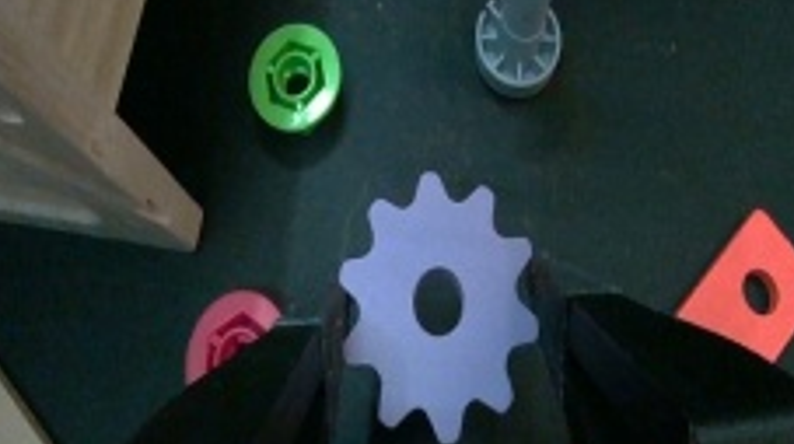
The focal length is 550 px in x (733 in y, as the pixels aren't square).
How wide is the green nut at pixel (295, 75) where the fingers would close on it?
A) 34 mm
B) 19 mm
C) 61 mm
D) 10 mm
A)
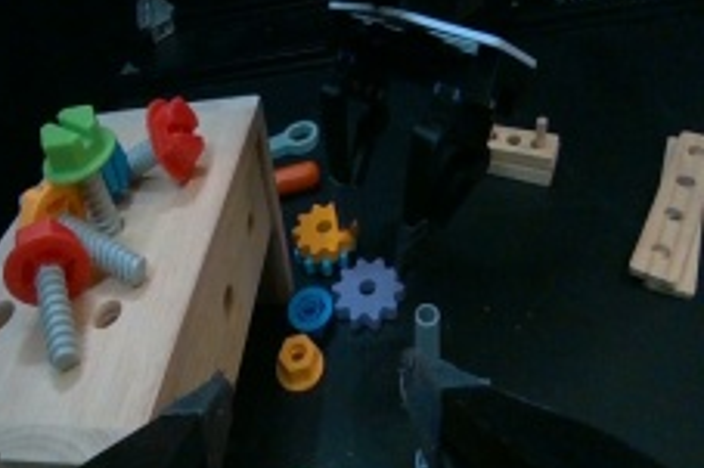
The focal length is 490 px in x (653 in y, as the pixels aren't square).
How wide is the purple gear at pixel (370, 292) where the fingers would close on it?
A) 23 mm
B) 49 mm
B)
